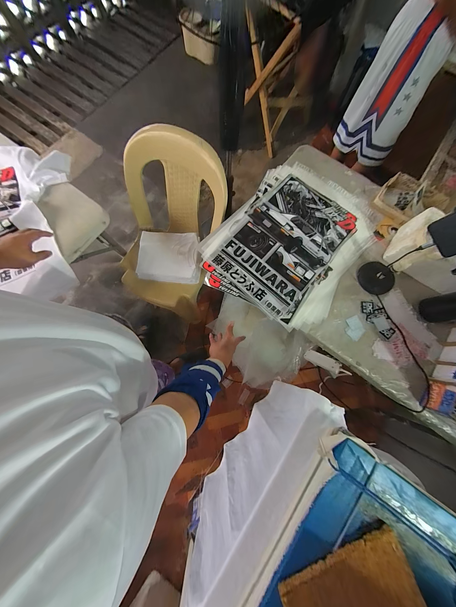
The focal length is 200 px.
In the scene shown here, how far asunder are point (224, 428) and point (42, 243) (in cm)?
129.3

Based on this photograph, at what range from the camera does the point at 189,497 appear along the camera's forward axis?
115.5 centimetres

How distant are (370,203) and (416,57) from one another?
1.918 ft

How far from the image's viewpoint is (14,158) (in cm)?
70.6

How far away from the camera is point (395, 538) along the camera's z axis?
0.910 feet

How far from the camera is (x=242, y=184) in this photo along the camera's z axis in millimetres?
1651

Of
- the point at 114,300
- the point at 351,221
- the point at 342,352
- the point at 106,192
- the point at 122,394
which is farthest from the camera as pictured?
the point at 106,192

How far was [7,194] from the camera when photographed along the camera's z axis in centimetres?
67.6

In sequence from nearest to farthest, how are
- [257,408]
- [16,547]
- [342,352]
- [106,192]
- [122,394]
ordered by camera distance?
[16,547] < [122,394] < [342,352] < [257,408] < [106,192]

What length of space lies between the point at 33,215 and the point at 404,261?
111.6cm

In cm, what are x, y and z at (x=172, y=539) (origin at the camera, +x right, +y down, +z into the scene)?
(-32.6, 139.6, 116.8)

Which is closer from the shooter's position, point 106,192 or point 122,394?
point 122,394

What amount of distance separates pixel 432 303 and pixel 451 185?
592 millimetres

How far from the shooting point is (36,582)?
11.0 centimetres

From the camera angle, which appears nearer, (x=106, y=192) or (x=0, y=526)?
(x=0, y=526)

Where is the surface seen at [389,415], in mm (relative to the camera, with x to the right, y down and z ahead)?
(987, 686, 1207)

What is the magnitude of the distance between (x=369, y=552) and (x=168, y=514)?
1.376 metres

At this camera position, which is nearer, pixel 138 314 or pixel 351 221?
pixel 351 221

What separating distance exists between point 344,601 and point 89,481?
1.223 feet

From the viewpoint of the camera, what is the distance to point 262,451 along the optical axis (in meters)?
0.546

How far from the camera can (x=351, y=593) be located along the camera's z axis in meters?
0.258

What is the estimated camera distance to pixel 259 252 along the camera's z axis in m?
0.645

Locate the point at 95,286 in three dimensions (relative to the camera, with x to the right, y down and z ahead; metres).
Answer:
(-1.013, -0.131, 1.514)
